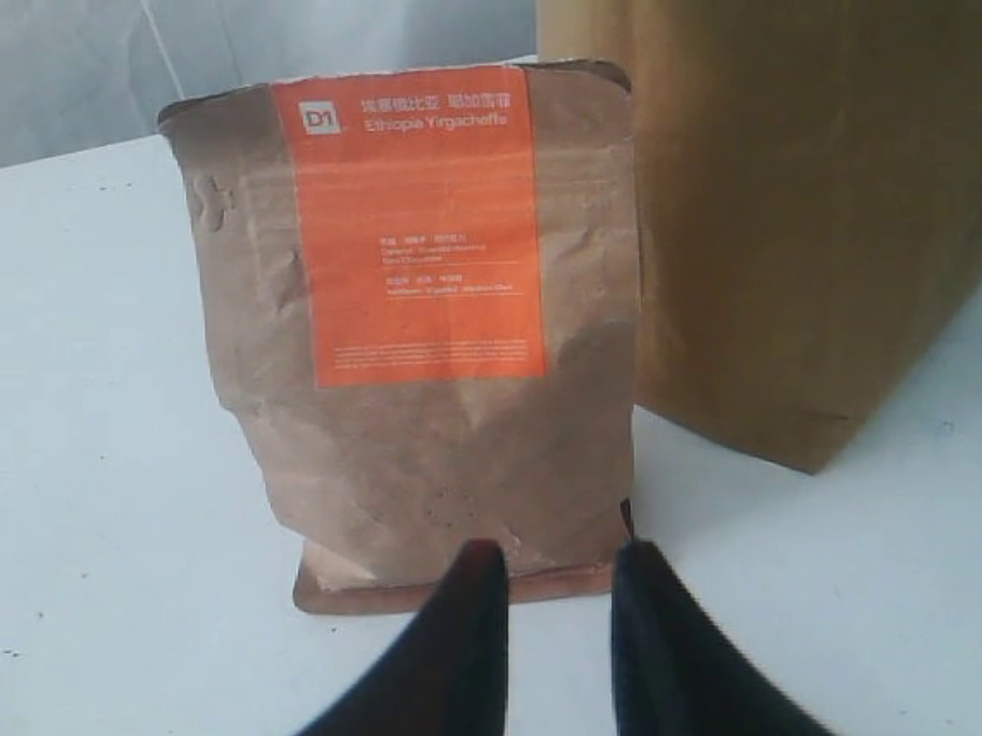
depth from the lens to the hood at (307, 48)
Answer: The camera can't see the hood from here.
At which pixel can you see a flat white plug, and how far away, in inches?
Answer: I can't answer that: there isn't a flat white plug in the photo.
